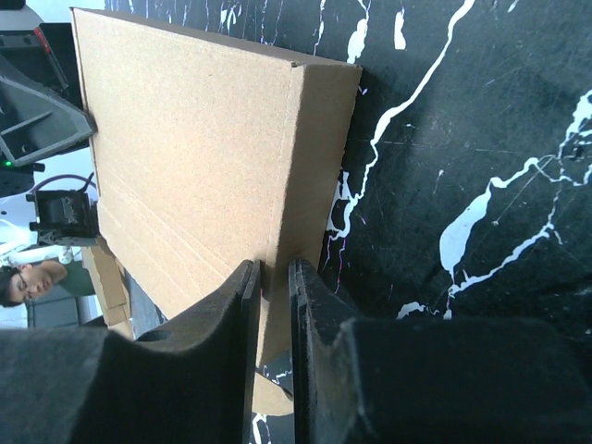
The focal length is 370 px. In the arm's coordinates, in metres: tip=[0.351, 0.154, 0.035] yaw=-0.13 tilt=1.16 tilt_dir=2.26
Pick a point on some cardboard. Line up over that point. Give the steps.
Cardboard: pixel (218, 142)
Where the gripper would land: (323, 257)
Error right in the image ≈ -0.021 m
Error up in the image ≈ 0.050 m
Image right, in the arm's axes = (cos(yaw), sin(yaw)) = (cos(-0.13), sin(-0.13)) = (0.992, -0.130)
Image up, in the arm's axes = (-sin(yaw), cos(yaw)) = (0.130, 0.992)
Move = error right × image right + error up × image up = -0.021 × (0.992, -0.130) + 0.050 × (0.130, 0.992) = (-0.014, 0.052) m
Target = tip + move = (0.351, 0.154) + (-0.014, 0.052) = (0.337, 0.206) m
Length of the move = √((-0.014)² + 0.052²) = 0.054 m
Lined up before moving (within 0.02 m)? 0.054 ≥ 0.02, so no
